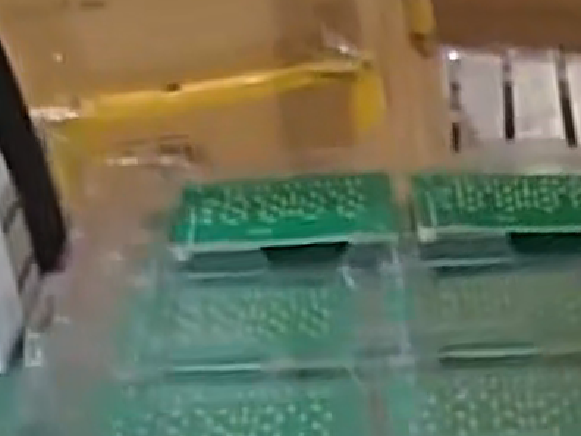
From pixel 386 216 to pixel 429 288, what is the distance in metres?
0.052

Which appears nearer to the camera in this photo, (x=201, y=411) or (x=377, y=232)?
(x=201, y=411)

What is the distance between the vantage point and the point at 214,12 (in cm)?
99.7

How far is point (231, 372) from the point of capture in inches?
20.13

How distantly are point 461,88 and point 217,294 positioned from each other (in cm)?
158.4

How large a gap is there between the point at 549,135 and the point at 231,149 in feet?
3.384

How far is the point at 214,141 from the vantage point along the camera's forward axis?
103.0cm

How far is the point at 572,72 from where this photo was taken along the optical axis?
2.076 meters

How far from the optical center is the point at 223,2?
993 mm

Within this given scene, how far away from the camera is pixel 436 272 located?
0.544 meters

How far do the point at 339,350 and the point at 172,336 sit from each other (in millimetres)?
76

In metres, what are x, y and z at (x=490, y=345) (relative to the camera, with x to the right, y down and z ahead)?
(0.086, 0.055, 0.504)

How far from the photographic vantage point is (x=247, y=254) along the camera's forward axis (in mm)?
565

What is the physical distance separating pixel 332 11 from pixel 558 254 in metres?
0.488

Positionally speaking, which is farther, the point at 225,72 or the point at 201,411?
the point at 225,72

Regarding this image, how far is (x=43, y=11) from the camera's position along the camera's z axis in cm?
98.9

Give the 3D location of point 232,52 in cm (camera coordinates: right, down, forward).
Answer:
(-4.9, -14.1, 101.1)

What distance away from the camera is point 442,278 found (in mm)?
540

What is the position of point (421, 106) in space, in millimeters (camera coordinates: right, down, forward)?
(171, -146, 1531)

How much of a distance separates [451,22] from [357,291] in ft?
6.235

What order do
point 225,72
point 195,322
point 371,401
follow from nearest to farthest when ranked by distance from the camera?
point 371,401, point 195,322, point 225,72

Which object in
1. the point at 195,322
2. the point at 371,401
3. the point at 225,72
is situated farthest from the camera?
the point at 225,72

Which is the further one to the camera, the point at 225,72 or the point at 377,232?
the point at 225,72
